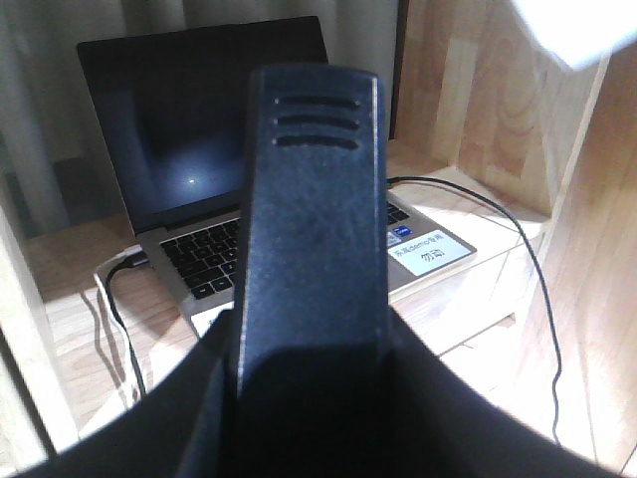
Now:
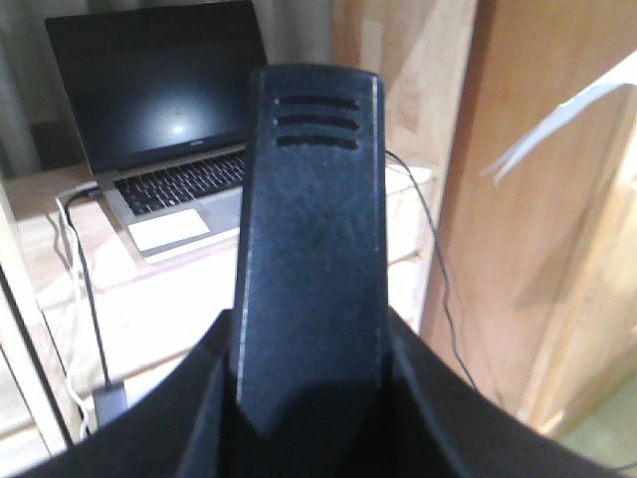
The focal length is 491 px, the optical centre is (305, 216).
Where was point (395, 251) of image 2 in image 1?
[490, 316]
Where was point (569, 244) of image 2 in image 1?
out of view
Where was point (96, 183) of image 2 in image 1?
[140, 248]
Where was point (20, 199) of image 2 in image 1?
[47, 270]
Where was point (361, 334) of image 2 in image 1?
moved
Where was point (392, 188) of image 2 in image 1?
[498, 248]
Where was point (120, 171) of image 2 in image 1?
[169, 230]
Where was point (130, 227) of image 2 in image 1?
[193, 318]
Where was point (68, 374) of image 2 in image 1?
out of view
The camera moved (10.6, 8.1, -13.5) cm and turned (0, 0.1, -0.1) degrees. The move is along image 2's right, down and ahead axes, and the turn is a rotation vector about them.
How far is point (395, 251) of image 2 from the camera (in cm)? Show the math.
Match in image 1: (490, 316)
Lens distortion: small
Corrected for the turn = (490, 316) rotated by (0, -0.1, 0.1) degrees = (489, 316)
Disparity in x = 489 - 395 = 94 px
Pixels from centre = 489 - 305 = 184 px
Depth = (focal length * move right - pixels from centre * move ahead) / disparity = (491 * 10.6 - 184 * (-13.5)) / 94 = (5204.6 - (-2484)) / 94 = 7688.6 / 94 = 81.8 cm
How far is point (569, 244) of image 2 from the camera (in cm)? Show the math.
Match in image 1: out of view, so can't triangulate
Depth by eye ~ 78.0 cm
